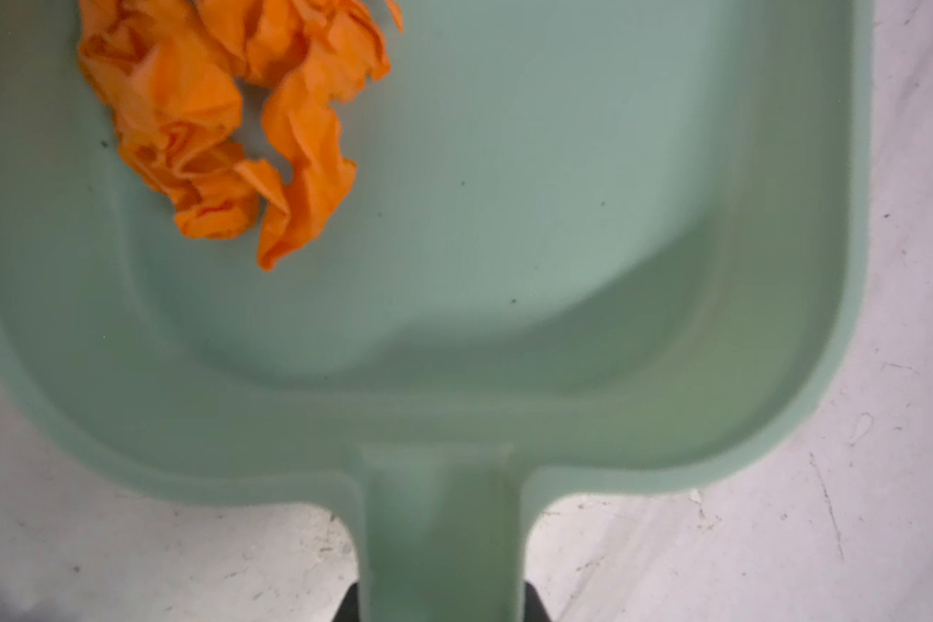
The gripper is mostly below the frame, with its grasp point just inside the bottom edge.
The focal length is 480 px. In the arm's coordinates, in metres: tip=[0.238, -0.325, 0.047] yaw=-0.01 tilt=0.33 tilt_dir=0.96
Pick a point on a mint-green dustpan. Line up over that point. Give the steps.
Mint-green dustpan: pixel (511, 212)
Going straight down, the gripper lands at: (439, 617)
Gap right in the picture ≈ 0.019 m
Gap up in the picture ≈ 0.072 m
Picture right, in the arm's axes = (cos(yaw), sin(yaw)) = (cos(-0.01), sin(-0.01)) = (1.000, -0.010)
Picture up, in the arm's axes = (-sin(yaw), cos(yaw)) = (0.010, 1.000)
Move = gap right × picture right + gap up × picture up = 0.019 × (1.000, -0.010) + 0.072 × (0.010, 1.000) = (0.020, 0.072) m
Goal = tip + move = (0.238, -0.325) + (0.020, 0.072) = (0.258, -0.253) m
Distance to move = √(0.020² + 0.072²) = 0.075 m
Lined up before moving (within 0.02 m)? 0.075 ≥ 0.02, so no
